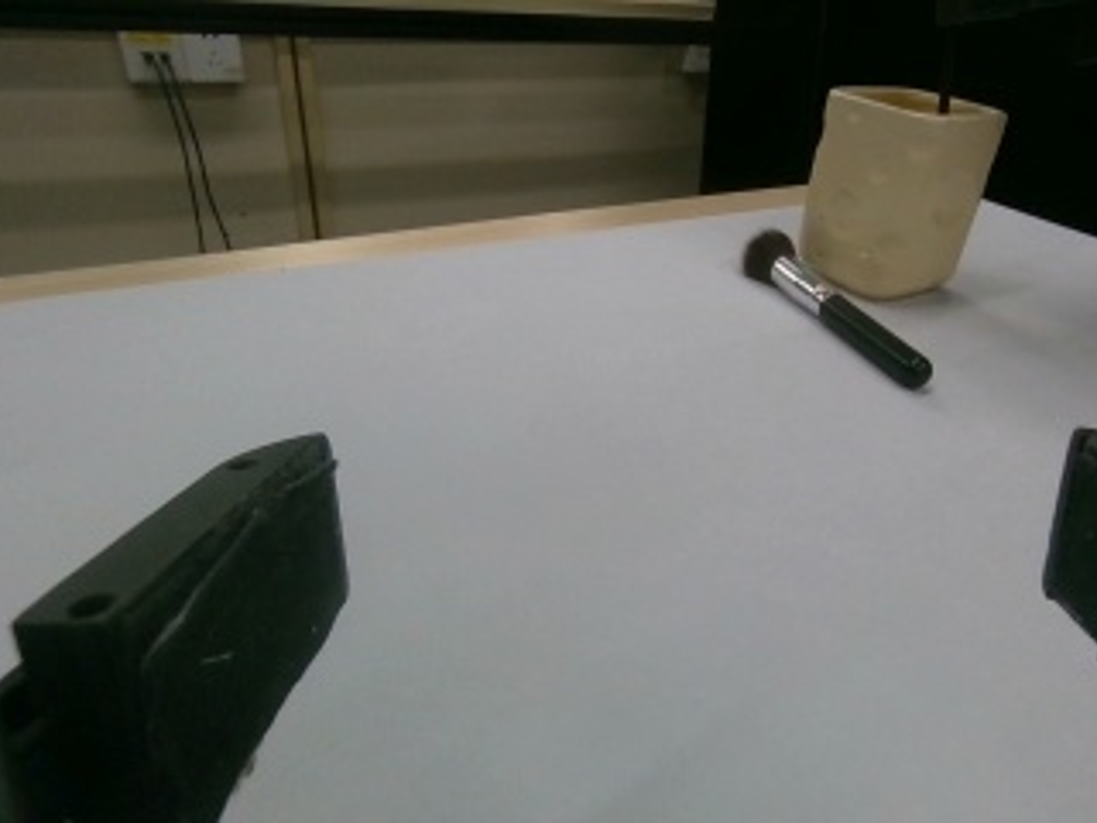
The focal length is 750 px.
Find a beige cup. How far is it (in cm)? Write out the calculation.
Pixel: (906, 156)
Endpoints: (814, 175), (971, 212)
Apparent span = √((971 − 814)² + (212 − 175)²) = 161 px
True span ≈ 9.4 cm
Depth = focal length × true span / apparent span = 750 × 9.4 / 161 = 43.8 cm
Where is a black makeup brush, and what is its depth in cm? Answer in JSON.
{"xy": [773, 265], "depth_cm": 45.3}
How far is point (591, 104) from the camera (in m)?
1.71
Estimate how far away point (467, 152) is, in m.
1.61
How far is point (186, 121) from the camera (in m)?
1.26
